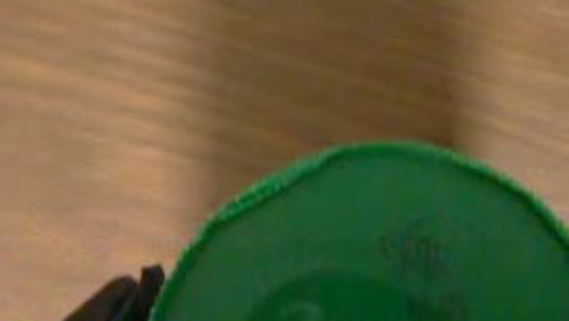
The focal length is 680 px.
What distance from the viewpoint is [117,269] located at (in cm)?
18.5

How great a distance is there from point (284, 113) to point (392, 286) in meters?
0.094

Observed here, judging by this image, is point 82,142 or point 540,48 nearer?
point 540,48

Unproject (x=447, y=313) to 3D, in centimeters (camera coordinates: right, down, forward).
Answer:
(1.9, 1.8, 8.1)

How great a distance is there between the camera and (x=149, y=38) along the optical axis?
0.562ft

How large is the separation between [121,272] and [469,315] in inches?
4.80

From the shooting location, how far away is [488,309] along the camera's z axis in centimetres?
8.1

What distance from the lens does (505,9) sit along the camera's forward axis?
0.518 ft

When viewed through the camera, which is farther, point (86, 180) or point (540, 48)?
point (86, 180)

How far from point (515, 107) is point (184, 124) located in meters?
0.083

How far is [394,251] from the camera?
0.272 feet

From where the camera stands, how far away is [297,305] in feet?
0.268

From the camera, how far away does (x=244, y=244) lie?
0.282 feet

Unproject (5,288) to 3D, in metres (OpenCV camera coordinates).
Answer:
(-0.070, 0.032, 0.190)

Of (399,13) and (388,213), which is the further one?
(399,13)

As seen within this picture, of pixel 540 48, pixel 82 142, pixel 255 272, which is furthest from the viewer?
pixel 82 142

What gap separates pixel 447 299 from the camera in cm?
8.1

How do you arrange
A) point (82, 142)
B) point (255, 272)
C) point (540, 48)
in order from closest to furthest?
point (255, 272) < point (540, 48) < point (82, 142)

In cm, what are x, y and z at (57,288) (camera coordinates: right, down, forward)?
(-5.7, 3.2, 18.8)

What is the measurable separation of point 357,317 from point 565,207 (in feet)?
0.348

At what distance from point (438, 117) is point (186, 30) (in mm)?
66

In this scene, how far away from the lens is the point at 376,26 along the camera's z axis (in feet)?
0.536

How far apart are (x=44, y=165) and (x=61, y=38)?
0.032m
